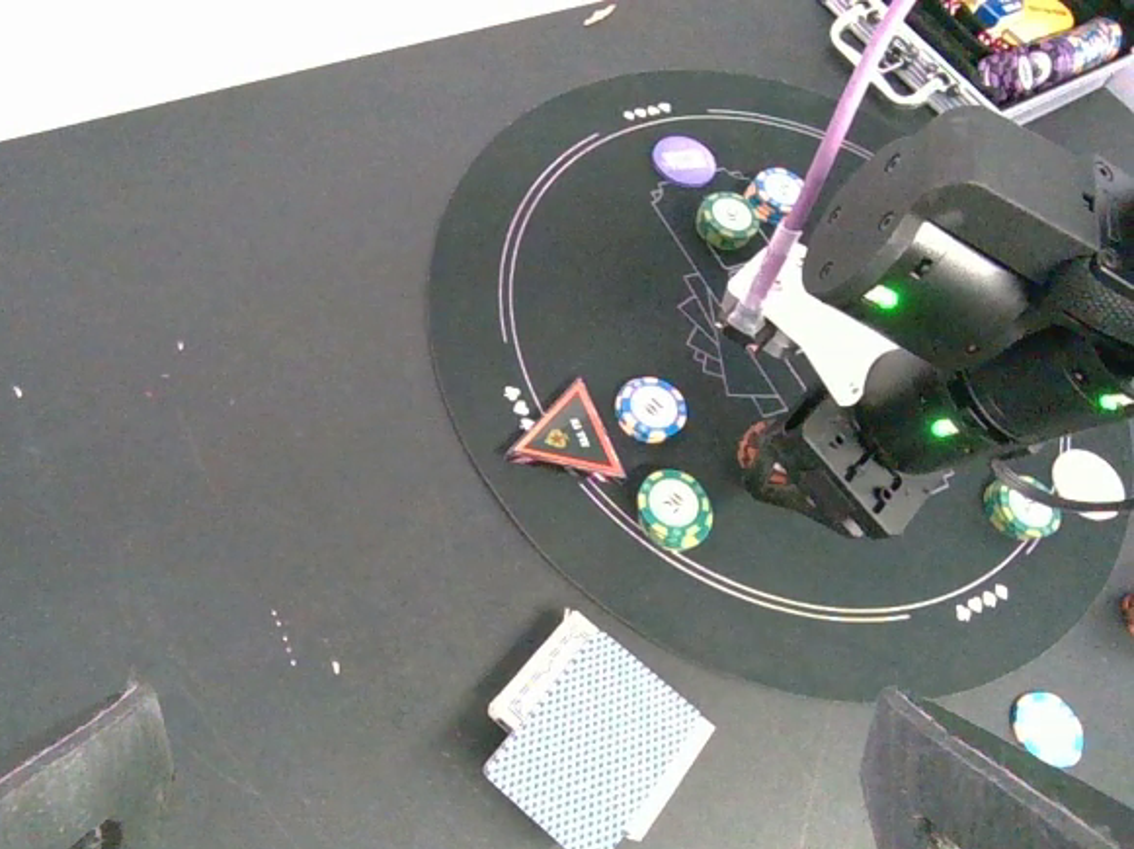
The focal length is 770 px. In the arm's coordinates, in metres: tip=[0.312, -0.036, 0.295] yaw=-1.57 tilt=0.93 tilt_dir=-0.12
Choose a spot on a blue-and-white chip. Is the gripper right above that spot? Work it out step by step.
Blue-and-white chip: pixel (1045, 723)
Going straight down, the gripper lands at: (415, 830)
Error right in the picture ≈ 0.341 m
Error up in the picture ≈ 0.058 m
Picture right, in the arm's axes = (cos(yaw), sin(yaw)) = (cos(-1.57), sin(-1.57)) = (0.001, -1.000)
Picture up, in the arm's axes = (-sin(yaw), cos(yaw)) = (1.000, 0.001)
Move = error right × picture right + error up × picture up = 0.341 × (0.001, -1.000) + 0.058 × (1.000, 0.001) = (0.058, -0.341) m
New position = tip + move = (0.312, -0.036) + (0.058, -0.341) = (0.370, -0.377) m
Distance to move = √(0.058² + (-0.341)²) = 0.346 m
Lined up (within 0.02 m)? 0.346 ≥ 0.02, so no
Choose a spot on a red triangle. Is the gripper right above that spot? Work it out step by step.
Red triangle: pixel (568, 438)
Going straight down, the gripper lands at: (415, 830)
Error right in the picture ≈ 0.072 m
Error up in the picture ≈ 0.203 m
Picture right, in the arm's axes = (cos(yaw), sin(yaw)) = (cos(-1.57), sin(-1.57)) = (0.001, -1.000)
Picture up, in the arm's axes = (-sin(yaw), cos(yaw)) = (1.000, 0.001)
Move = error right × picture right + error up × picture up = 0.072 × (0.001, -1.000) + 0.203 × (1.000, 0.001) = (0.203, -0.072) m
New position = tip + move = (0.312, -0.036) + (0.203, -0.072) = (0.515, -0.108) m
Distance to move = √(0.203² + (-0.072)²) = 0.215 m
Lined up (within 0.02 m)? 0.215 ≥ 0.02, so no
